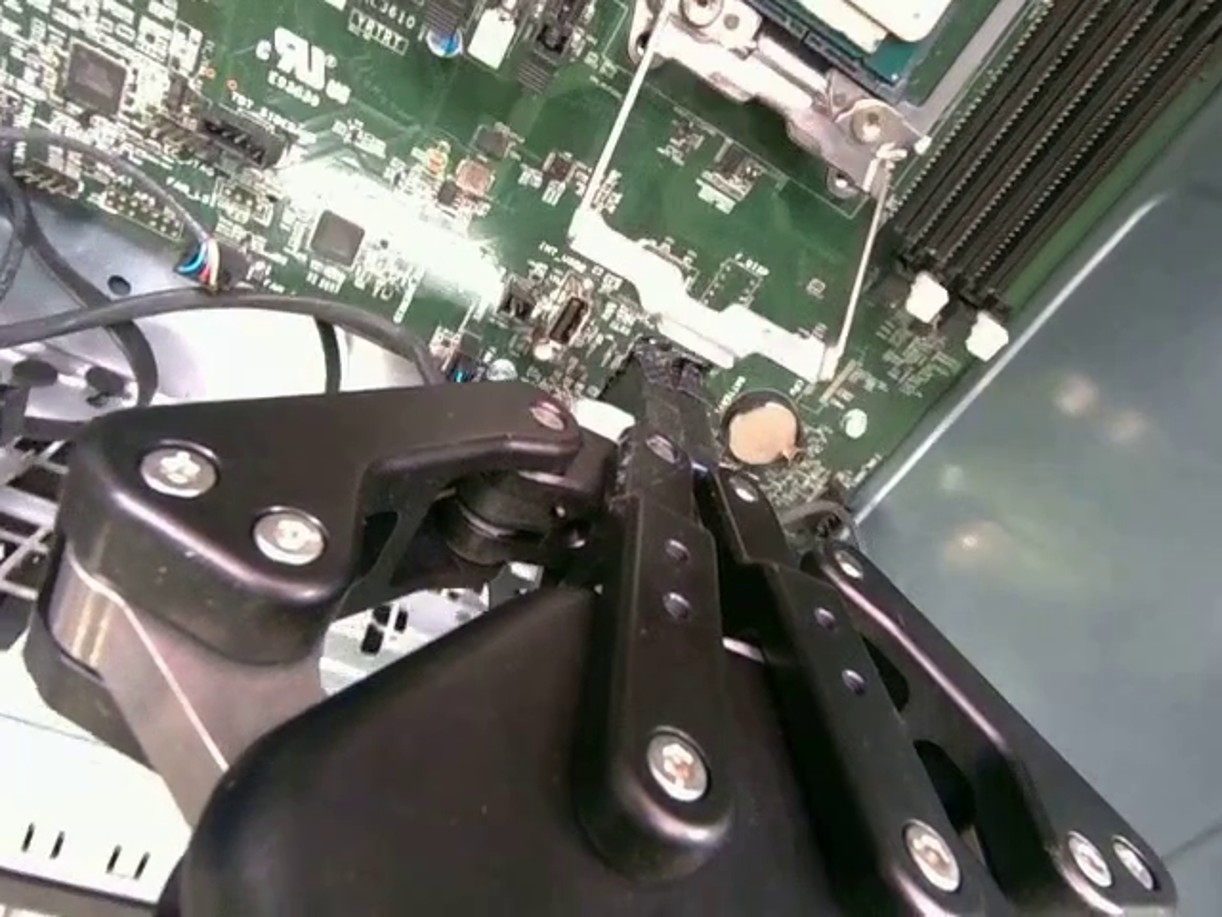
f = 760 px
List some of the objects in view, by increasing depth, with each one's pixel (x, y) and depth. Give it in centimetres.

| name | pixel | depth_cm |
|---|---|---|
| black square chip | [92, 79] | 16.5 |
| black memory slot | [1041, 50] | 16.6 |
| black memory slot | [1138, 65] | 16.8 |
| black memory slot | [1053, 109] | 17.3 |
| green motherboard | [348, 149] | 17.5 |
| black memory slot | [1093, 165] | 17.9 |
| black square chip | [337, 239] | 18.5 |

